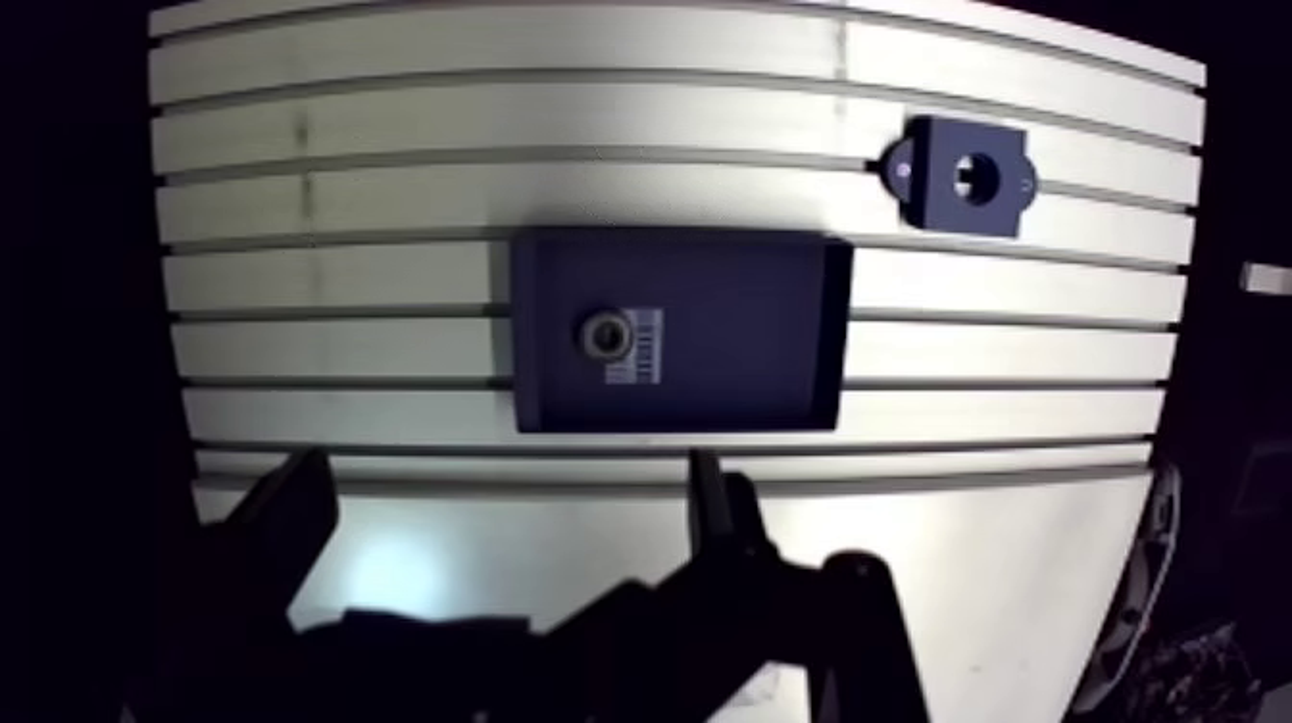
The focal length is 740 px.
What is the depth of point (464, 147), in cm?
43.4
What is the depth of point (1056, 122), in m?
0.446
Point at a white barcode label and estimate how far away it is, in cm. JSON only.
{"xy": [639, 370], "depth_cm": 48.1}
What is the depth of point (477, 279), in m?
0.462
